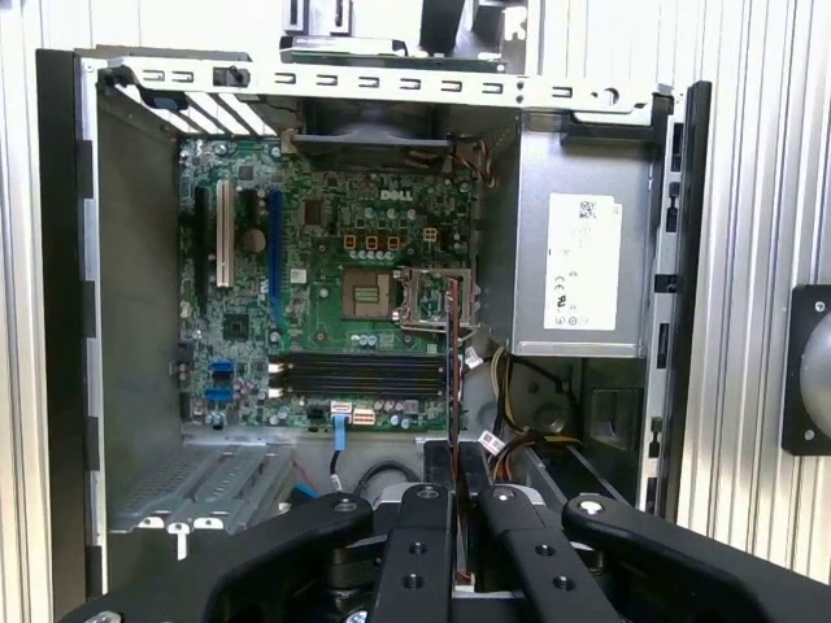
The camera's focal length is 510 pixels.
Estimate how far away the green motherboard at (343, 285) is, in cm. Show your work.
True size ≈ 24.7 cm
Opposite edges: (180, 282), (473, 289)
Size in pixels = sqrt((473 - 180)^2 + (289 - 282)^2) = 293 px
Distance from the camera = focal length * true size / size in pixels = 510 * 24.7 / 293 = 43.0 cm
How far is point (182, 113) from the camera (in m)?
0.363
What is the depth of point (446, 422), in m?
0.452
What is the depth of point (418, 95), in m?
0.273
